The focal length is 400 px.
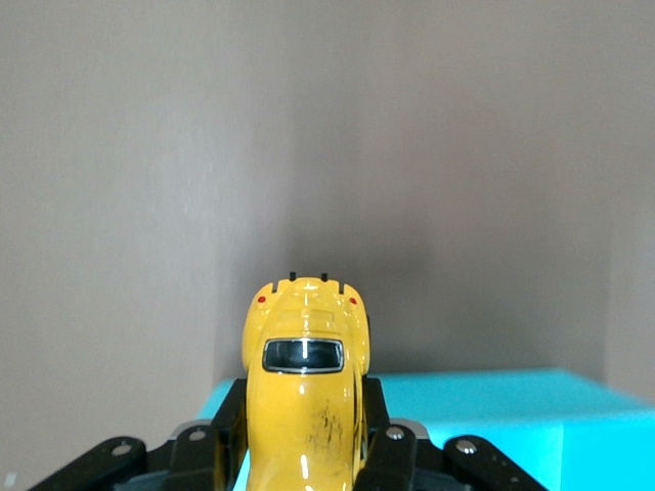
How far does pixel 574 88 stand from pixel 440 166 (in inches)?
5.41

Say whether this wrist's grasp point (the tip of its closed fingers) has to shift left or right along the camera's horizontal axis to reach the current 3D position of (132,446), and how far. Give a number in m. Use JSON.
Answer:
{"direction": "left", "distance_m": 0.045}

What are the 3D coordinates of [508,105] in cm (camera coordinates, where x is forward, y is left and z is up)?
(32.2, -14.5, 11.8)

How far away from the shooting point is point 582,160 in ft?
1.101

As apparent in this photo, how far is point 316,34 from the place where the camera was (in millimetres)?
295

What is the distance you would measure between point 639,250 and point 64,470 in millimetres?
427

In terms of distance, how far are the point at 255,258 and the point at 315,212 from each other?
57 mm

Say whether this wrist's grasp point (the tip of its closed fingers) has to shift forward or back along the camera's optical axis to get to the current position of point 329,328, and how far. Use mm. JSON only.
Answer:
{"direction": "back", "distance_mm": 26}

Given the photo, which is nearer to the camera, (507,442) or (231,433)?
(231,433)

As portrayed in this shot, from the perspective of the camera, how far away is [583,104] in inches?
13.10

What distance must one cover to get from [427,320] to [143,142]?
0.831 feet

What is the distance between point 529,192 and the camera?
33.0 cm

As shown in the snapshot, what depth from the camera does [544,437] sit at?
0.347 m

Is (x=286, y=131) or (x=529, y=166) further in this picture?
(x=529, y=166)

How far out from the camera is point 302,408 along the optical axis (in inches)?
5.03

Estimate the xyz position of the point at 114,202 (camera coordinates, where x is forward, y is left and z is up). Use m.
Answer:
(0.279, 0.153, 0.034)

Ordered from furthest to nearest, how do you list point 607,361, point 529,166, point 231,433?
point 607,361
point 529,166
point 231,433

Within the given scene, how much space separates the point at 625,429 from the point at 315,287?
0.295 metres

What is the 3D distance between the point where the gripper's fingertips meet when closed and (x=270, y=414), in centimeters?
3.8

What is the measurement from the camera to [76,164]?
10.79 inches

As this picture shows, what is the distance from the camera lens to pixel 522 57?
1.055 ft

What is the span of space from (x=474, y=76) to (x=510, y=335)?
0.707ft

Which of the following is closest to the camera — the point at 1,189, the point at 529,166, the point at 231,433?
the point at 231,433

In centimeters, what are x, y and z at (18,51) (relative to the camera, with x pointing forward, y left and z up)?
(26.5, 20.9, 13.3)

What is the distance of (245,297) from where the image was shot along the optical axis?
0.297 metres

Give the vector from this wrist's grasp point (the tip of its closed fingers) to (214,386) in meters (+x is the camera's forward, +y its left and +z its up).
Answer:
(0.133, 0.077, -0.040)
